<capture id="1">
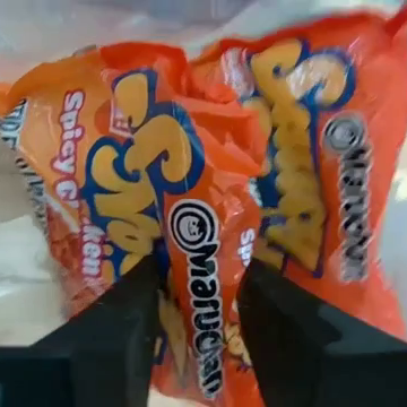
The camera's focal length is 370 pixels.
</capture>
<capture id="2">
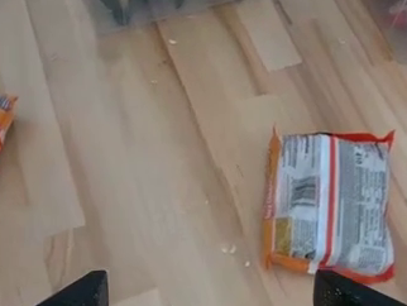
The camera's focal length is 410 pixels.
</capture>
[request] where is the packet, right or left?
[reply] right
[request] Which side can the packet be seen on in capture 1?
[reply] left
